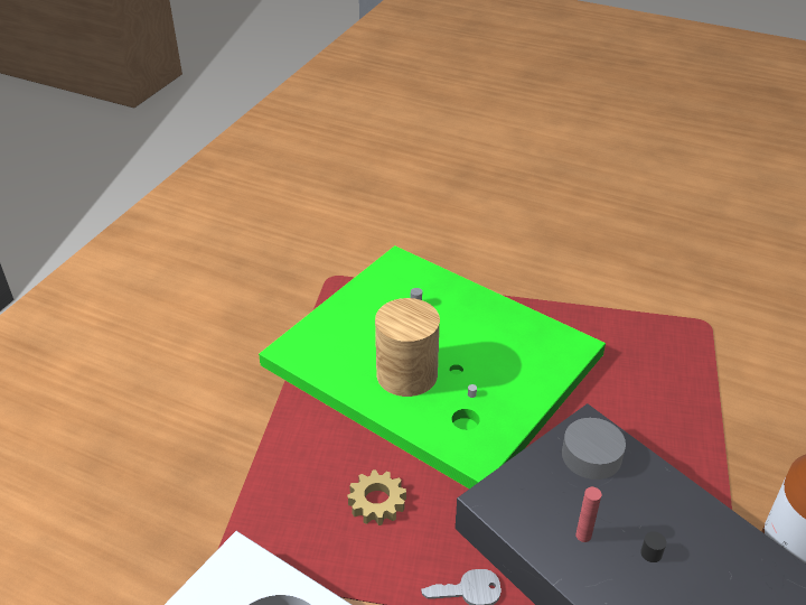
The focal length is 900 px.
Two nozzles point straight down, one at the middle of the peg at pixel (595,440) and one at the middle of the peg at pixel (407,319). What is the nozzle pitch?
~141 millimeters
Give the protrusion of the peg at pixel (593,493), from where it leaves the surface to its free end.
~38 millimeters
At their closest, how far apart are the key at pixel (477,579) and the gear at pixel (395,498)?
~50 millimeters
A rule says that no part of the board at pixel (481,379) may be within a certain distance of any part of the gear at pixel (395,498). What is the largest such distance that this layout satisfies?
~24 millimeters
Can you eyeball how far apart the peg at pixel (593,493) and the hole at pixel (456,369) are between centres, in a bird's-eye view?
~161 millimeters
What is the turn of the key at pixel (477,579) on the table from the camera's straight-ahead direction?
~86 degrees
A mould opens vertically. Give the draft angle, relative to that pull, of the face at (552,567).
~90 degrees
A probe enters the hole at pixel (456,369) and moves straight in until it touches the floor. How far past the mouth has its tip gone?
~5 millimeters
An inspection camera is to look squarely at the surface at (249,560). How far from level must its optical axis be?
~90 degrees
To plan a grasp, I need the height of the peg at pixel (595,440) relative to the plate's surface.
~14 millimeters
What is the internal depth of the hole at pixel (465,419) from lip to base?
~9 millimeters
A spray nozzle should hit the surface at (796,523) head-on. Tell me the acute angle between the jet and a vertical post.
~90 degrees
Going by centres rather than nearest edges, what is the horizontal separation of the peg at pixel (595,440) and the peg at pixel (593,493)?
~58 millimeters
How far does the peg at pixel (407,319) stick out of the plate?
~51 millimeters
